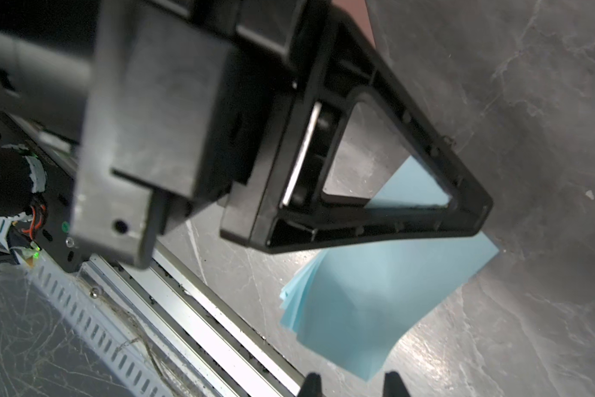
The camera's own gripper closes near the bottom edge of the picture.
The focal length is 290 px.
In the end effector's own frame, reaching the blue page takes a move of 2.8 cm right, 2.3 cm up and 3.3 cm forward.
